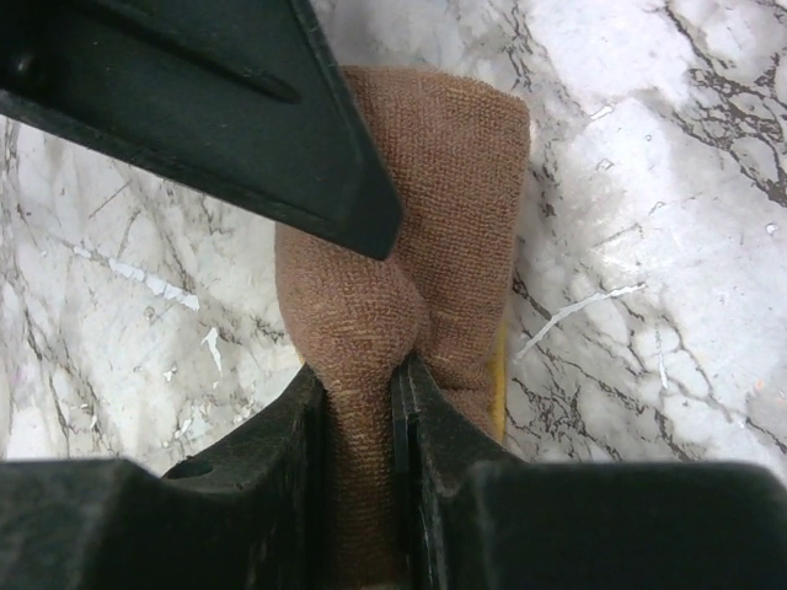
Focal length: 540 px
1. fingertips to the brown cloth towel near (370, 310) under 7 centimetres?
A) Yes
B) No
A
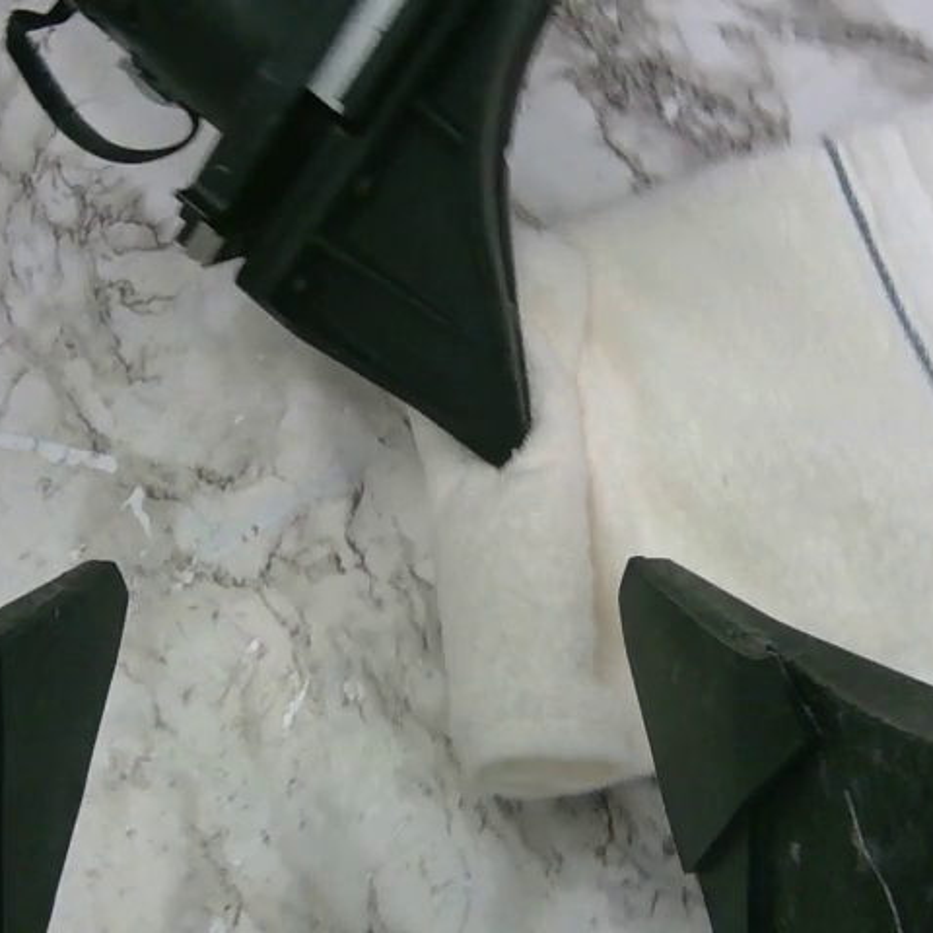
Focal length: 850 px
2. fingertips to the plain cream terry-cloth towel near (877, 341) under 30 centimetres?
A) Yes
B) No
A
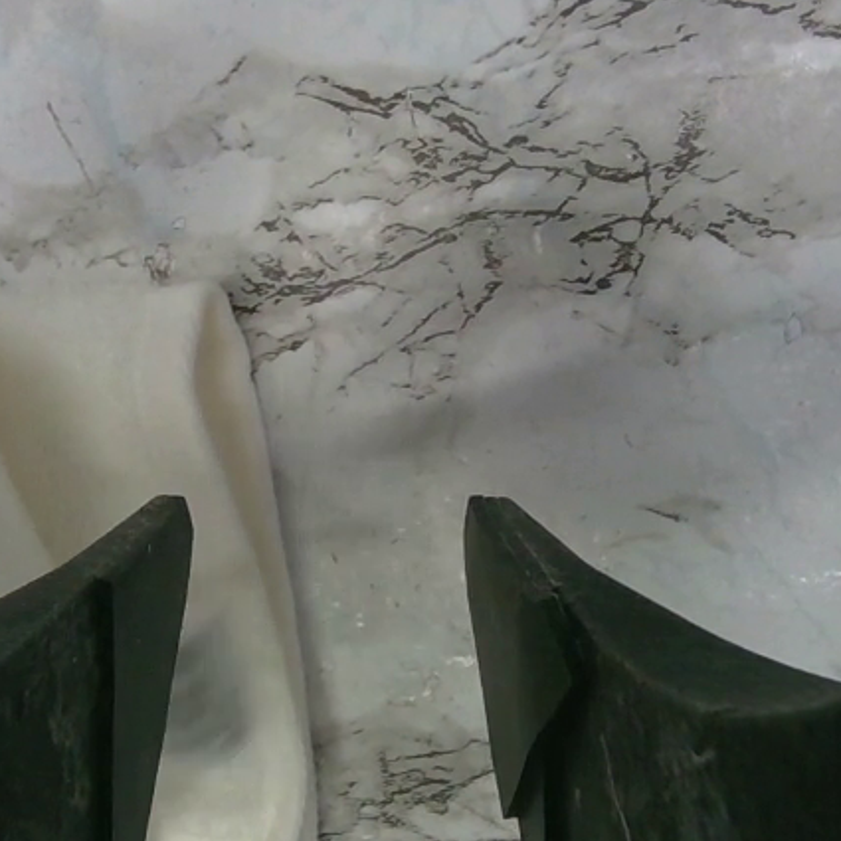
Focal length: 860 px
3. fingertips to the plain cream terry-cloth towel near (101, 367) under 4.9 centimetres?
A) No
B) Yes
A
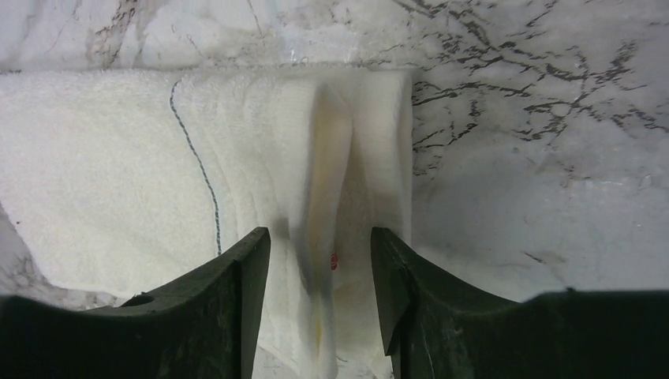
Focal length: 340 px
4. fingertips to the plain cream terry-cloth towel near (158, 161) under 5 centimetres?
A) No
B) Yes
A
